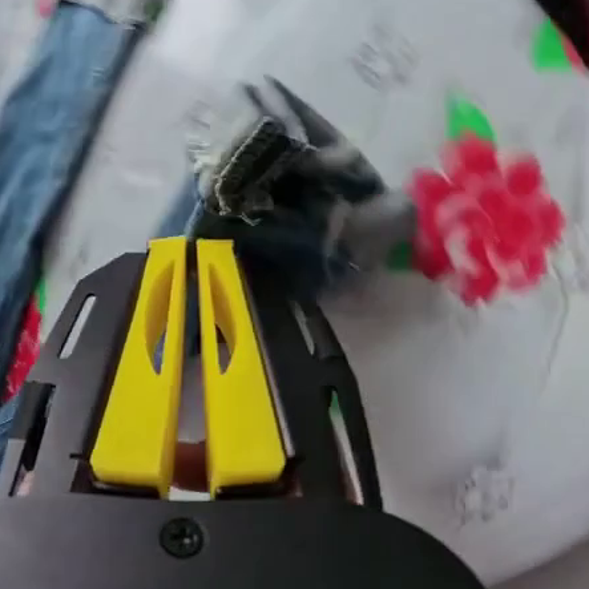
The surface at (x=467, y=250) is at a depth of 18.0 centimeters.
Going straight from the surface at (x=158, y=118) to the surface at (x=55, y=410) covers 24.9 centimeters.
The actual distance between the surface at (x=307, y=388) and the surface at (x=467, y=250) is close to 13.6 centimeters.
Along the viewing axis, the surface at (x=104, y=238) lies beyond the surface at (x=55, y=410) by 22.1 centimeters.
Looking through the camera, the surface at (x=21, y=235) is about 32.0 centimeters away.
